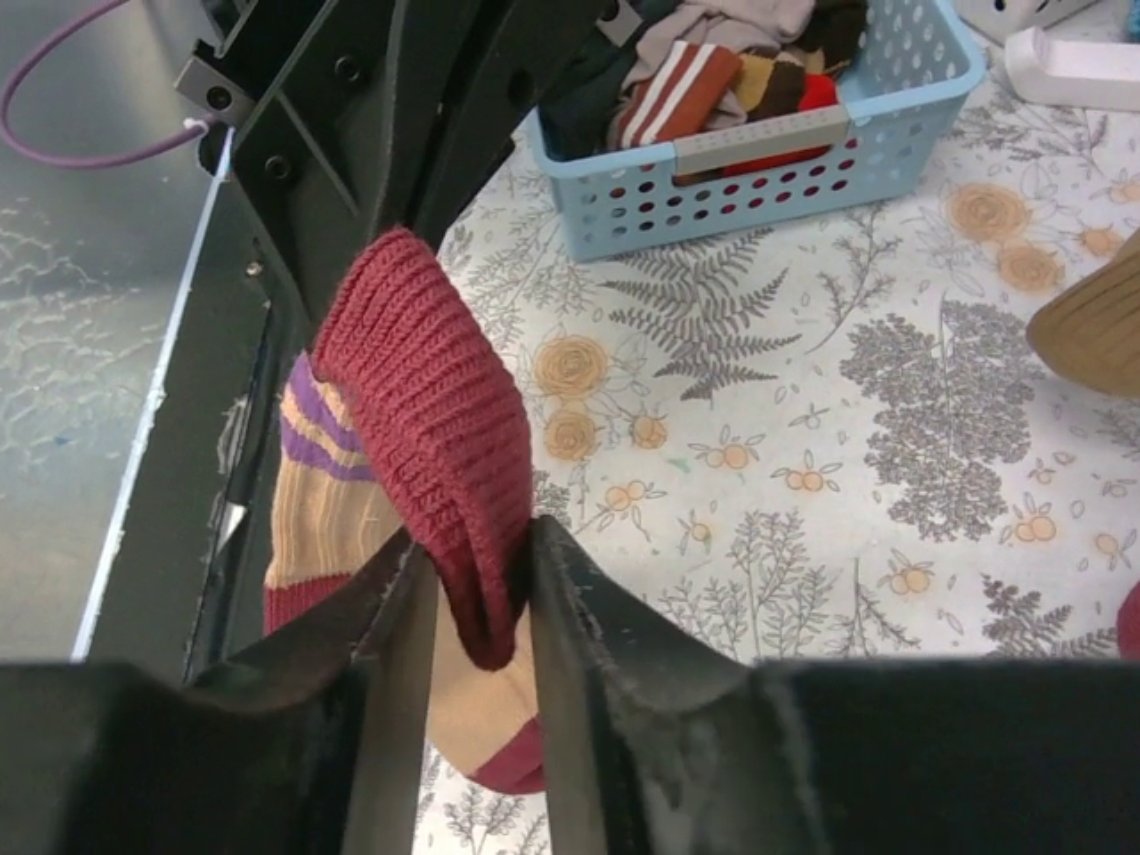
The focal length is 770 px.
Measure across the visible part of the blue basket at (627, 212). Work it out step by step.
Physical size ≈ 20.4 cm
Opposite edges: (557, 208), (984, 65)
Apparent size = sqrt((984 - 557)^2 + (208 - 65)^2) = 450 px
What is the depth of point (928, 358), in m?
0.38
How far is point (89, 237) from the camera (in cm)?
53.5
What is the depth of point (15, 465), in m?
0.46
